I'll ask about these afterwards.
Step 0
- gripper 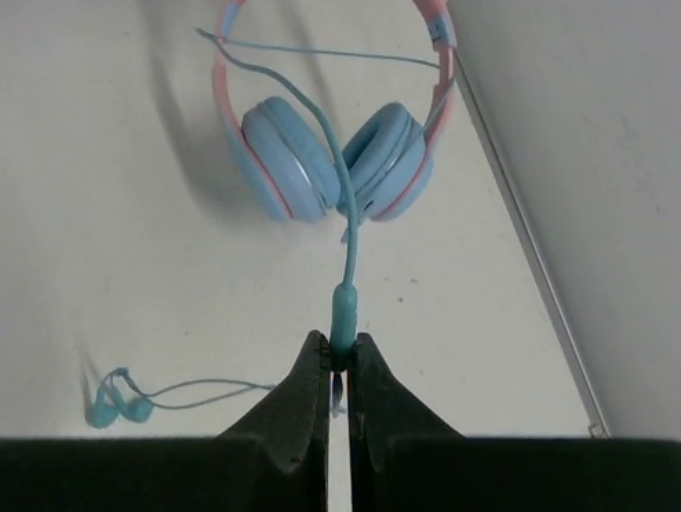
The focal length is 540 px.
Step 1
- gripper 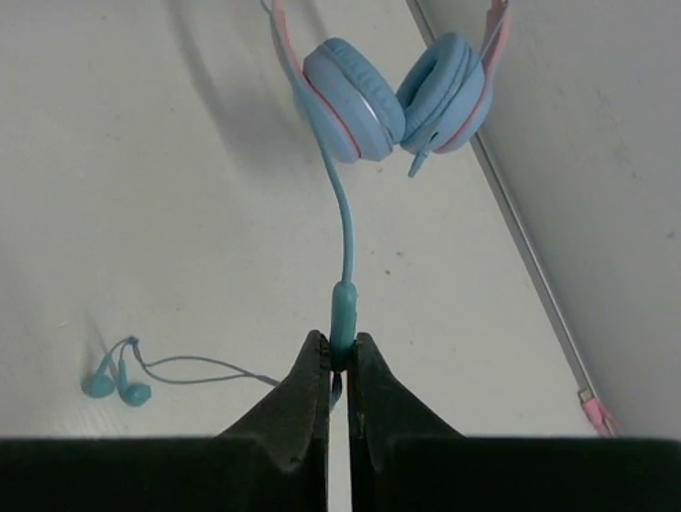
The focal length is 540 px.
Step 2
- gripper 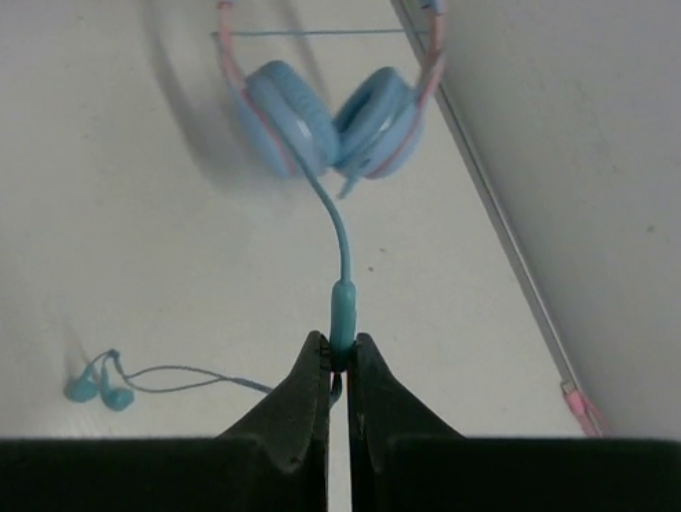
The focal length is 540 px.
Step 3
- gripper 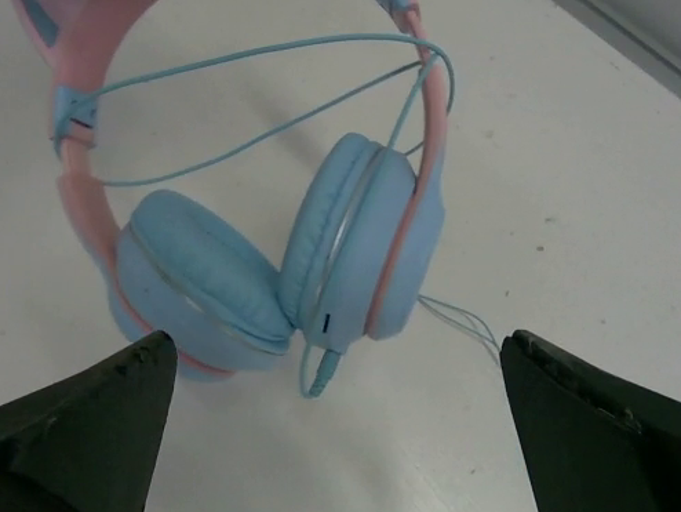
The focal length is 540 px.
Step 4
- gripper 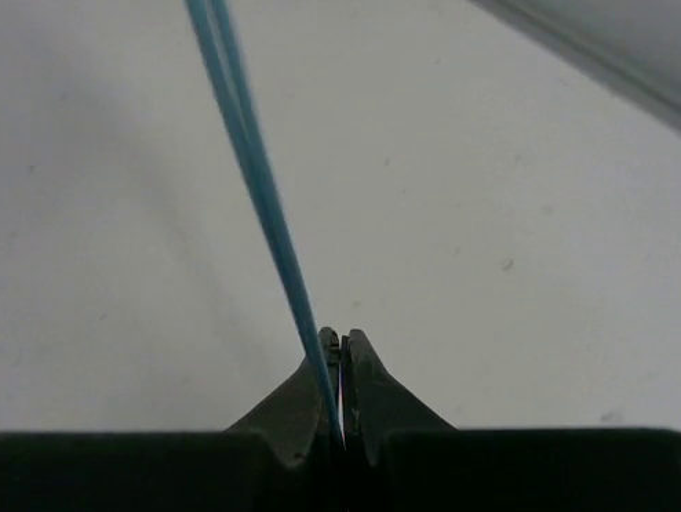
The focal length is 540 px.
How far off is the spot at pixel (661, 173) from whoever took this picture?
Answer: 32.0 centimeters
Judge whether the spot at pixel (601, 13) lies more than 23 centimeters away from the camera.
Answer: yes
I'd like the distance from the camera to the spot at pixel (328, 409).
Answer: 8.9 centimeters
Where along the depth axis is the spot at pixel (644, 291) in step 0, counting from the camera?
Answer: 61.7 centimeters
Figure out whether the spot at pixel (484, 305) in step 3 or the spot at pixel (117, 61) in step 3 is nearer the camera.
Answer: the spot at pixel (484, 305) in step 3
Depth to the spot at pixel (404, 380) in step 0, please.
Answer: 49.4 centimeters
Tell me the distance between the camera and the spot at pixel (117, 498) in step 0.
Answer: 3.1 centimeters
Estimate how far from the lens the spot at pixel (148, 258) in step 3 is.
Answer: 20.7 centimeters
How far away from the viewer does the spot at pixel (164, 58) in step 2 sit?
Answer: 45.7 centimeters
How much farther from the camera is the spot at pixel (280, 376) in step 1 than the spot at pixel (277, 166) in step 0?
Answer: 9.3 centimeters
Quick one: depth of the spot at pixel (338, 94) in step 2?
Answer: 56.4 centimeters
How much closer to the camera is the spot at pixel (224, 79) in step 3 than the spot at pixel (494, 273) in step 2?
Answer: 17.0 centimeters
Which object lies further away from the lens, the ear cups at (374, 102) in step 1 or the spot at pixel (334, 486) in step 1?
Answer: the ear cups at (374, 102) in step 1
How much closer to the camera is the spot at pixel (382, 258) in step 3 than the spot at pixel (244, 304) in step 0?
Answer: 22.1 centimeters
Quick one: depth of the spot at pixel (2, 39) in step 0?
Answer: 36.9 centimeters
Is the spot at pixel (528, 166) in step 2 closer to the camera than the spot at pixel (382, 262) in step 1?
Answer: no
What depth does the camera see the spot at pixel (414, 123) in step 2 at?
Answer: 41.2 centimeters
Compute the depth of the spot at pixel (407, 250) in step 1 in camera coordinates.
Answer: 54.6 centimeters
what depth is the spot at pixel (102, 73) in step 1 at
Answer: 41.2 centimeters
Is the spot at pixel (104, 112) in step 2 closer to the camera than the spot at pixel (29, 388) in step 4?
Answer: no
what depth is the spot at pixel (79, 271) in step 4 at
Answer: 29.4 centimeters
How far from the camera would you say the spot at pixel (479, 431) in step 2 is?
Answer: 55.6 centimeters
